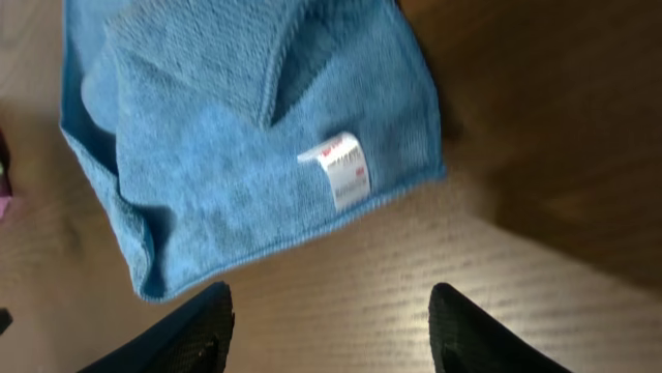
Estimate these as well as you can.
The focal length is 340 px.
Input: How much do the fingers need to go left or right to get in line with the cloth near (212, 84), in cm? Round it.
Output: left by 3
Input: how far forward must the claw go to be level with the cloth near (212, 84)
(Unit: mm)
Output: 32
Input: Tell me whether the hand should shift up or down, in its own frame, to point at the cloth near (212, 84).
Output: up
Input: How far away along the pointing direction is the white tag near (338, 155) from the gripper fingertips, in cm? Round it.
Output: 6
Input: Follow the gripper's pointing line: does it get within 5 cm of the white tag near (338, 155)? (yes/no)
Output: yes
